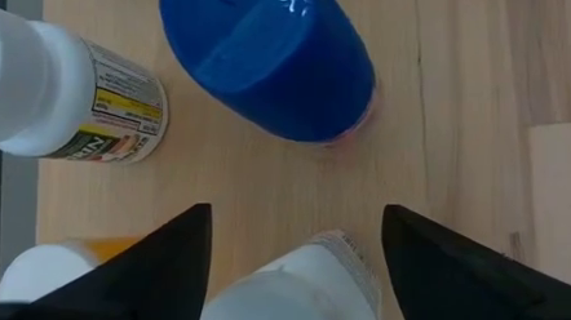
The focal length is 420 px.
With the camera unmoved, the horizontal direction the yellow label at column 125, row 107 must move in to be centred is right.
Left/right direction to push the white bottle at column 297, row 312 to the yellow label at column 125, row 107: left.
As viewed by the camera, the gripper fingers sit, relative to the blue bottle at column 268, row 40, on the right.
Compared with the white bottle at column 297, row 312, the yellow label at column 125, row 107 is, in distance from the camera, farther.
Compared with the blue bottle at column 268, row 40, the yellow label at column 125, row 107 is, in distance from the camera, farther.
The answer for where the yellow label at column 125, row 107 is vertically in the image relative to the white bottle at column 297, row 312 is up.
